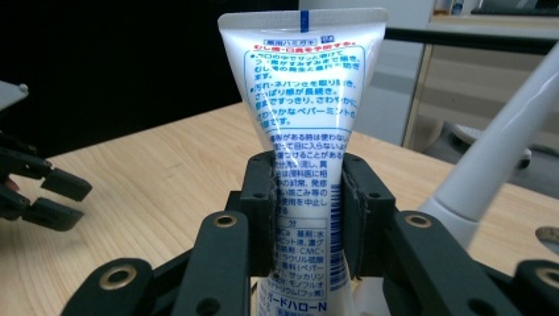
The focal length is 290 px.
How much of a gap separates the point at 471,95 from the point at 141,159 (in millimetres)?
1264

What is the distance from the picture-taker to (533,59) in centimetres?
99.5

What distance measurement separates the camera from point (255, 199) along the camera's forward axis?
7.4 centimetres

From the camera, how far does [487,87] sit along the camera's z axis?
111.5cm

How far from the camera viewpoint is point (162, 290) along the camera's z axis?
0.213ft

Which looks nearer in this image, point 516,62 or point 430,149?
point 516,62

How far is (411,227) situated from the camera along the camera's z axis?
2.68 inches

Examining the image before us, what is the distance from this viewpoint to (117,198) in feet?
1.098

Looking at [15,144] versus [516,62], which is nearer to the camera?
[15,144]

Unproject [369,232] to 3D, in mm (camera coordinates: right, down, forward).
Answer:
(24, 20, 76)

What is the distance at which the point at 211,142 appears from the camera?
0.460 meters

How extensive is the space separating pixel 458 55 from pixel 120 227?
1.317 meters

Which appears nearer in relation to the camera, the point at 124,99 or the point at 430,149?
the point at 124,99

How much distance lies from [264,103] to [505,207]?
1.166ft

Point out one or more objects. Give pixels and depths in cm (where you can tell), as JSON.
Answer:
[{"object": "toothbrush handle", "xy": [495, 158]}, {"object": "white toothpaste tube", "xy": [303, 84], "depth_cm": 9.4}]

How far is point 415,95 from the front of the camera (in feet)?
4.246

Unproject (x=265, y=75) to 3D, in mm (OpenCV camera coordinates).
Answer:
(-4, -28, 96)

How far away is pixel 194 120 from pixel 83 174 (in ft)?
0.699
